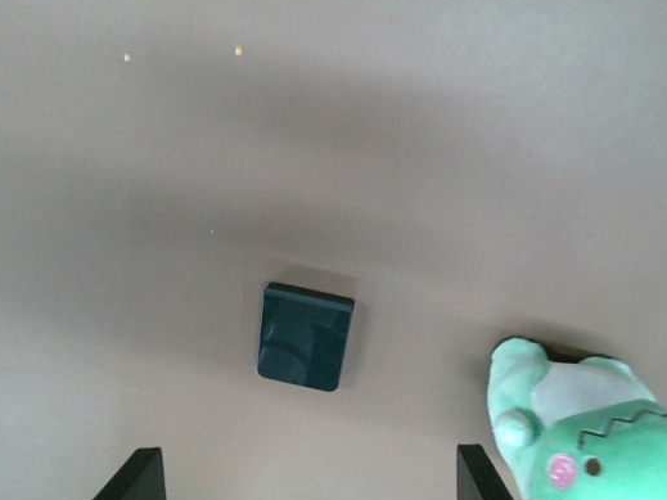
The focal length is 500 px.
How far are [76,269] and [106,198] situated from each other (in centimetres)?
7.6

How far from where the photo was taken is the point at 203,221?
0.39 meters

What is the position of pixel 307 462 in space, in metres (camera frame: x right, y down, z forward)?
(-0.024, 0.200, 0.459)

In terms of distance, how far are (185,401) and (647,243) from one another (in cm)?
40.3

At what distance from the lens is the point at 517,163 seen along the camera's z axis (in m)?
0.34

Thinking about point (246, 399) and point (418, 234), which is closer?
point (418, 234)

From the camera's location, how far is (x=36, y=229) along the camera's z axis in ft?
1.39

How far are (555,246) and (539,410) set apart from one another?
0.12 metres

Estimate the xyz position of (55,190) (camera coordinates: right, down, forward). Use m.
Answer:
(-0.225, -0.048, 0.408)

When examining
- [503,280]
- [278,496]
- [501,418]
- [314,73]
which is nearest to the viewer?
[501,418]

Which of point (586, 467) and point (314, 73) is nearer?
point (586, 467)

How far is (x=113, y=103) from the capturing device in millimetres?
374

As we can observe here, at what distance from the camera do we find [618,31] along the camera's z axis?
301mm

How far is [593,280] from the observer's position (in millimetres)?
354

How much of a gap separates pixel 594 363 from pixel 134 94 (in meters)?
0.39

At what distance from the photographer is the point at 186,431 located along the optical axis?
1.549 ft

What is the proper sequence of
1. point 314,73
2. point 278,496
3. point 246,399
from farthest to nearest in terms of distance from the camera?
point 278,496, point 246,399, point 314,73

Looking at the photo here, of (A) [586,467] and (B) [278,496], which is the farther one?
(B) [278,496]

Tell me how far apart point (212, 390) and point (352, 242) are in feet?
0.64

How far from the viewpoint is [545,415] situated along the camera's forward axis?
0.30 m

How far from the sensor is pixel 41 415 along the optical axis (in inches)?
19.64

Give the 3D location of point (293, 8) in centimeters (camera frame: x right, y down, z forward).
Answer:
(-2.6, -15.7, 33.0)

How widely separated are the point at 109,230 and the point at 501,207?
1.013 feet
